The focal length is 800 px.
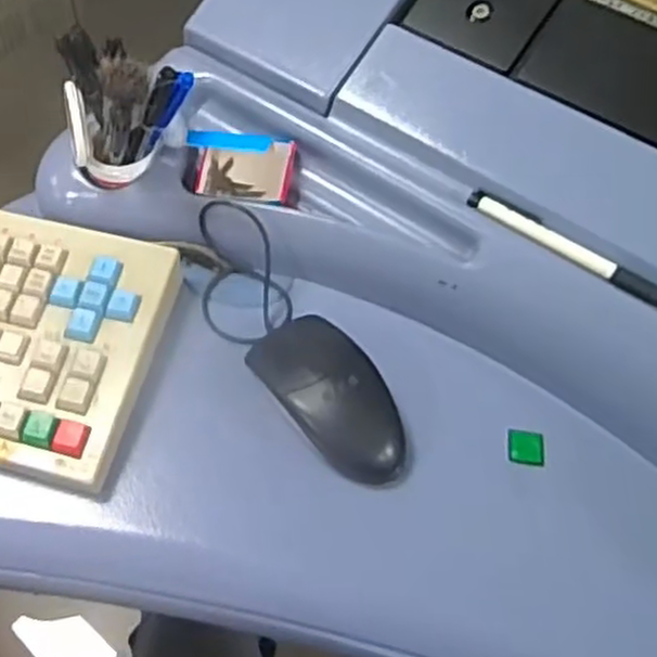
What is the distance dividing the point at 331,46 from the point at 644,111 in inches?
7.77

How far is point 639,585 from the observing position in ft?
1.615

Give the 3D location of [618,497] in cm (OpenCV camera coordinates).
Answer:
(16.3, 9.5, 49.6)

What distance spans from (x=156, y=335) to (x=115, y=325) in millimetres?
27

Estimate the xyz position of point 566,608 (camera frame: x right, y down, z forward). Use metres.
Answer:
(0.133, 0.160, 0.496)

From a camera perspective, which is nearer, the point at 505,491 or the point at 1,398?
the point at 1,398

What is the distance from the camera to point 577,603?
19.52 inches

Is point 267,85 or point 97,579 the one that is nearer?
point 97,579

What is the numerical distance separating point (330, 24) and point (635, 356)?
283 millimetres

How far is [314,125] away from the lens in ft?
1.714

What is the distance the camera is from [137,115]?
474mm

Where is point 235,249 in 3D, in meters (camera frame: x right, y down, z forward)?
(-0.062, -0.052, 0.520)

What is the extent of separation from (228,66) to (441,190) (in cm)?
17.0

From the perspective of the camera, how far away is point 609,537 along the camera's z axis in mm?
496

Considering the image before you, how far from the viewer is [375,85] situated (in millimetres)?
522

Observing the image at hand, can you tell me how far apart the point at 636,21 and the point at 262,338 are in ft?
0.970

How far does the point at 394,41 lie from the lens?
1.720ft

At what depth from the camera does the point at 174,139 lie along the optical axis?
52.2 cm

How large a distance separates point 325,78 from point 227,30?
8.2 cm

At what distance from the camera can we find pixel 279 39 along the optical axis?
53.9 cm
